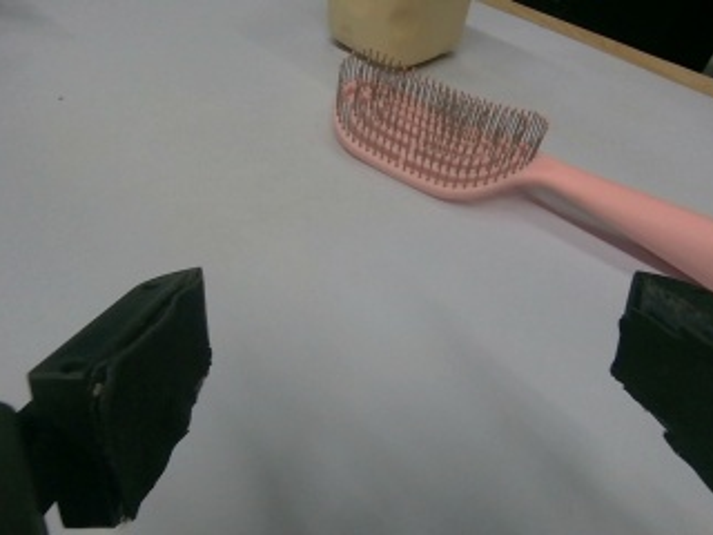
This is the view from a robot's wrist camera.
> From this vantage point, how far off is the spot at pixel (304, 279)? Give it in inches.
Roughly 8.2 inches
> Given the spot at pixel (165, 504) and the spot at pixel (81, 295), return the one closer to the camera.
The spot at pixel (165, 504)
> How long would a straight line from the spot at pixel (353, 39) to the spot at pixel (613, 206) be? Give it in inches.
Roughly 8.7 inches
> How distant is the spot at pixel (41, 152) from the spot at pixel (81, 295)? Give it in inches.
Roughly 4.2 inches
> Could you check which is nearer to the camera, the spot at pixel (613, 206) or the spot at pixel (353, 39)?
The spot at pixel (613, 206)
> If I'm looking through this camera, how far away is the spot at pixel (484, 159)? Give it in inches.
Roughly 9.9 inches
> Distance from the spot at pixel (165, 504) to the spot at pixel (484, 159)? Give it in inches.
Roughly 8.1 inches
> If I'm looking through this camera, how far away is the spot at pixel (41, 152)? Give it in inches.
Roughly 9.8 inches
